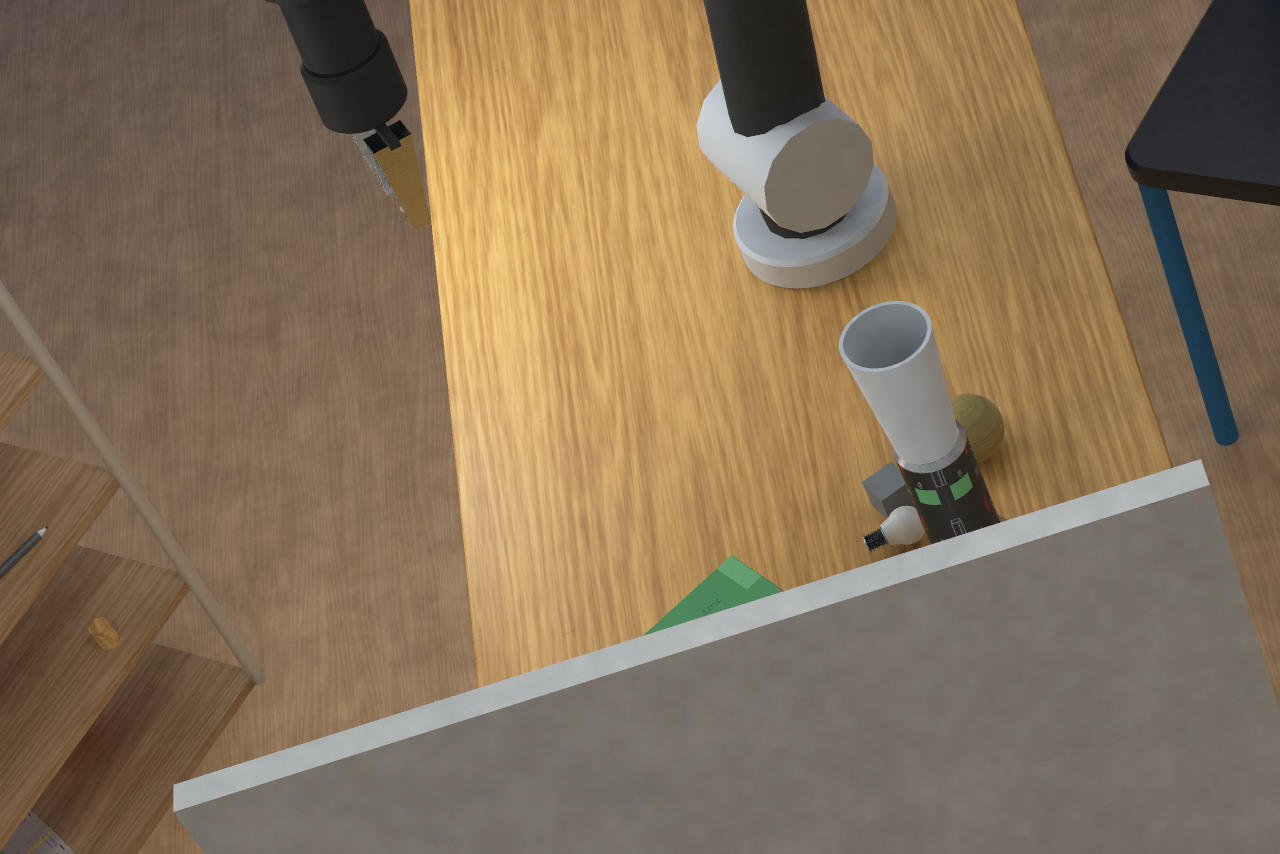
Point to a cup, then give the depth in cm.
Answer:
[902,378], 212.7 cm

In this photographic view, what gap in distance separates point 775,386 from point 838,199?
0.171 meters

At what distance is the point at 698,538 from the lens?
2.593m

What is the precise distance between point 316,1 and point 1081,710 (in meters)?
0.902

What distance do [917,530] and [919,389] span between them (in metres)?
0.369

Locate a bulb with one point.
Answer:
(896,529)

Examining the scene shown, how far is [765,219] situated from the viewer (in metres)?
2.754

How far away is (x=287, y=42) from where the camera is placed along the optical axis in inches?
191.90

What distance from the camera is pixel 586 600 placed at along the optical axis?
2.588 meters

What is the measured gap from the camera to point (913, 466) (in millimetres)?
2204

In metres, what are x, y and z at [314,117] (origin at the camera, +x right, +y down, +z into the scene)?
(-0.489, -0.465, 4.720)

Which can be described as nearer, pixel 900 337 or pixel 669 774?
pixel 669 774

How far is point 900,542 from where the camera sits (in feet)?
8.201

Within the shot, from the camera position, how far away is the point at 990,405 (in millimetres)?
2521

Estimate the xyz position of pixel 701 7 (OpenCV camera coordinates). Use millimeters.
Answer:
(60, -410, 3071)

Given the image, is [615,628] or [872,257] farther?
[872,257]

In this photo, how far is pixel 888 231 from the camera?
2.751 metres

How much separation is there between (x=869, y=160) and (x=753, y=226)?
5.33 inches

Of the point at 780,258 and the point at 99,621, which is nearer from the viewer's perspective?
the point at 780,258
